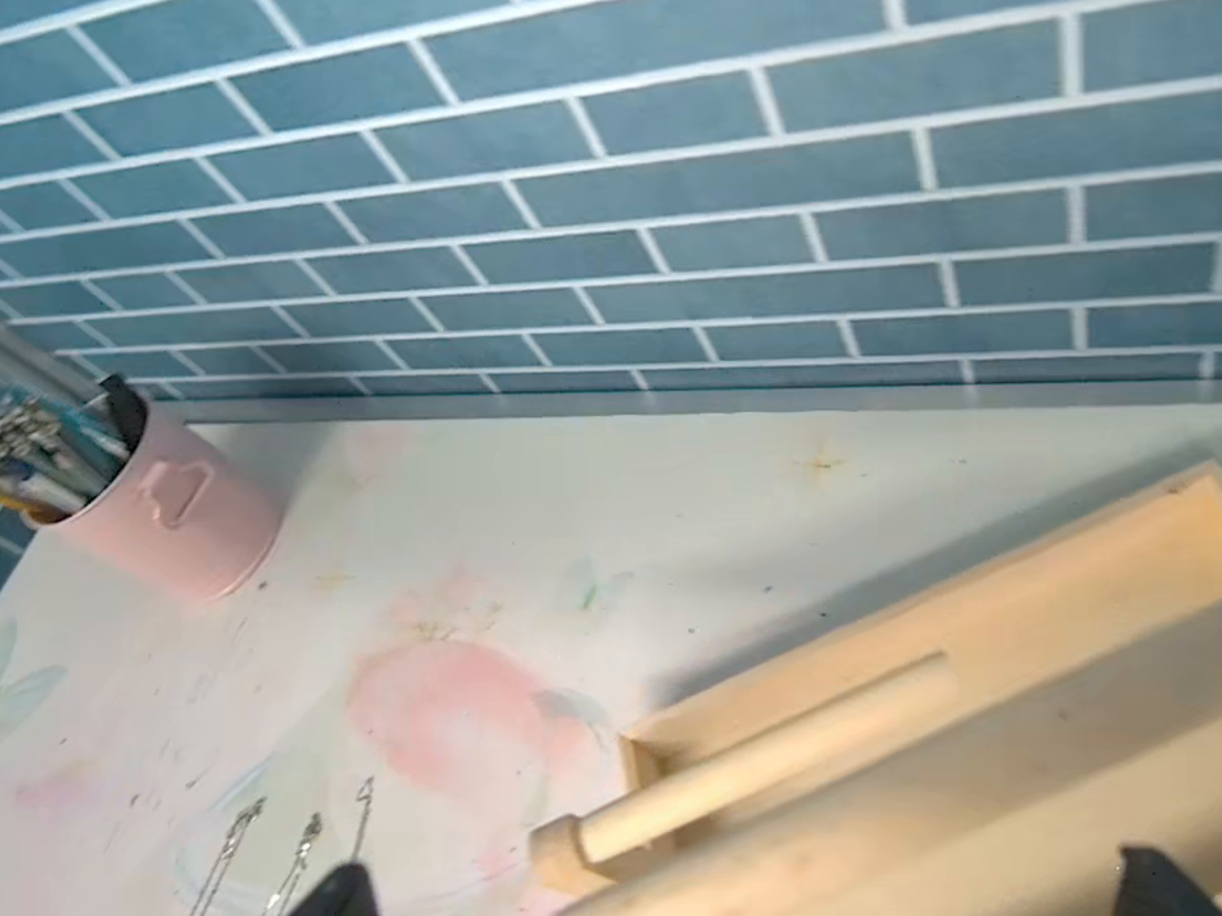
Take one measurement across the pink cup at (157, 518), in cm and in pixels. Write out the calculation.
Physical span ≈ 10.8 cm
Opposite edges: (113, 481), (238, 585)
Span in the image = √((238 − 113)² + (585 − 481)²) = 163 px
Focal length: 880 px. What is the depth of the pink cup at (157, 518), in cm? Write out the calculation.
Distance from the camera = focal length × physical span ÷ span in the image = 880 × 10.8 ÷ 163 = 58.3 cm
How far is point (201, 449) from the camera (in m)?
0.574
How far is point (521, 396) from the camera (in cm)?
62.9
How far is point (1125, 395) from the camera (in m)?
0.479
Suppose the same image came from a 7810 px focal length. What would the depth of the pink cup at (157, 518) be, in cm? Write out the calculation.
Distance from the camera = focal length × physical span ÷ span in the image = 7810 × 10.8 ÷ 163 = 517.5 cm
